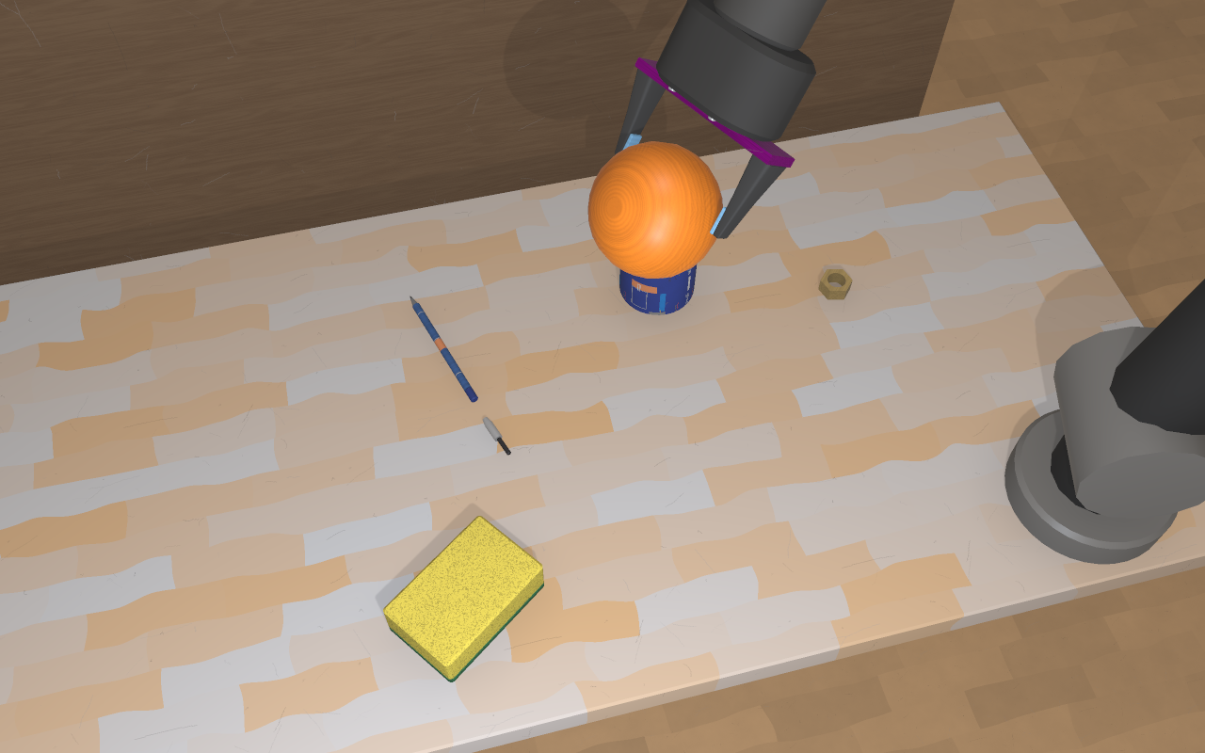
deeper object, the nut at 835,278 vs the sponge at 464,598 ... the nut
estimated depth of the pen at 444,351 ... 1029 mm
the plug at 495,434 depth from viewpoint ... 982 mm
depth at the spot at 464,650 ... 848 mm
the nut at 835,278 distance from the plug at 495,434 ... 351 mm
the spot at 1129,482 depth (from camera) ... 837 mm
